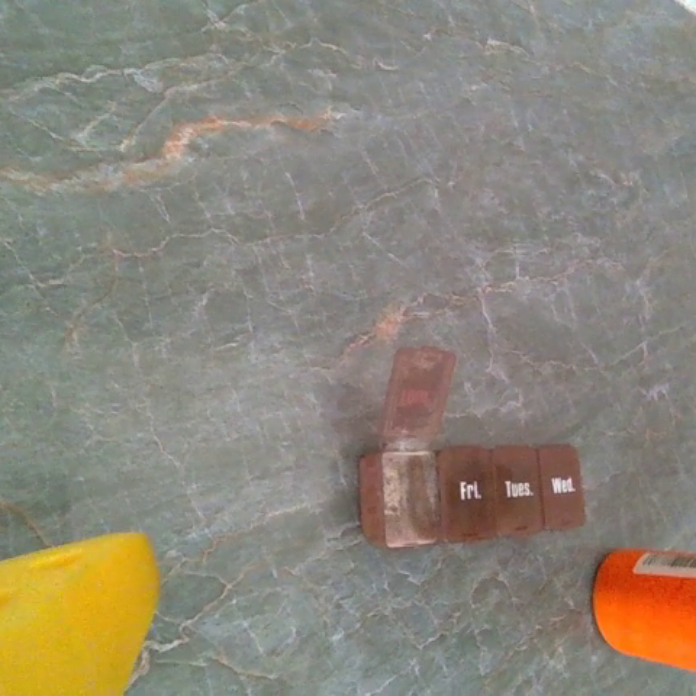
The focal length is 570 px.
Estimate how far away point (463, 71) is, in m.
0.332
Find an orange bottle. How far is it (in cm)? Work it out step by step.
Location: (656, 598)
Opposite edges: (665, 663), (675, 553)
Apparent size = √((675 − 665)² + (663 − 553)²) = 110 px
Real size ≈ 5.1 cm
Depth = focal length × real size ÷ apparent size = 570 × 5.1 ÷ 110 = 26.4 cm
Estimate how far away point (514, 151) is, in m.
0.342
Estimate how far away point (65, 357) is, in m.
0.186
